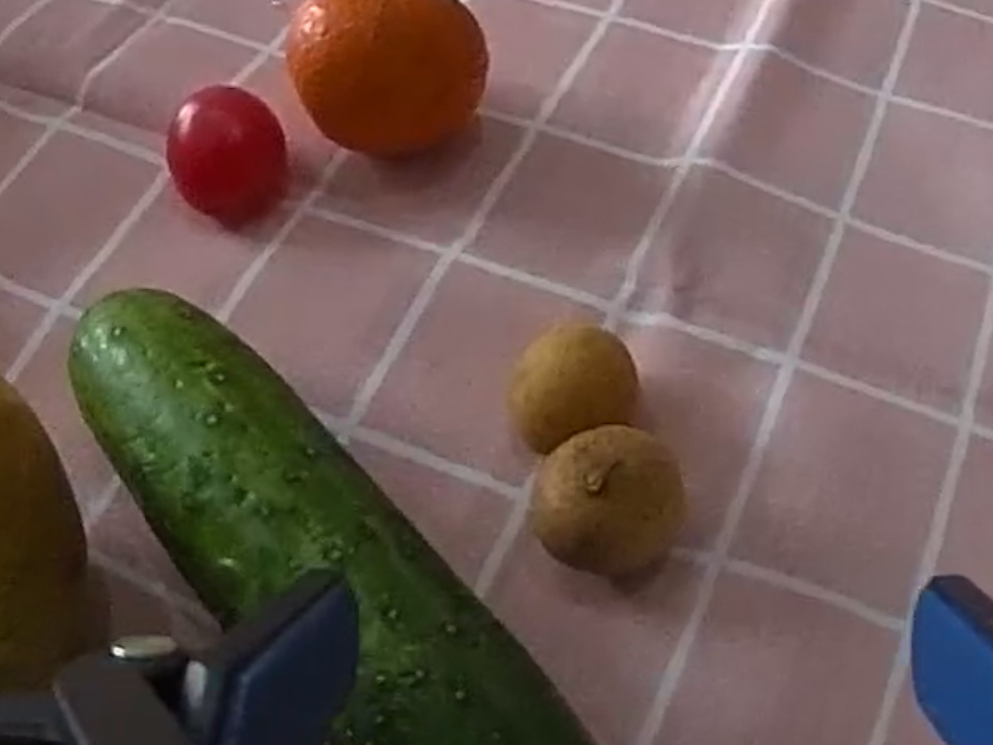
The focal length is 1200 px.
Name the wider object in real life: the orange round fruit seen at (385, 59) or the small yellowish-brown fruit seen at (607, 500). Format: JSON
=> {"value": "orange round fruit"}
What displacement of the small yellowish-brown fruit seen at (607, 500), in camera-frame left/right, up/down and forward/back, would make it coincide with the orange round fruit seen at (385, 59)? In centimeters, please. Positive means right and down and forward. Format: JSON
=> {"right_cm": -5.0, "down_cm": -8.7, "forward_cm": 4.9}
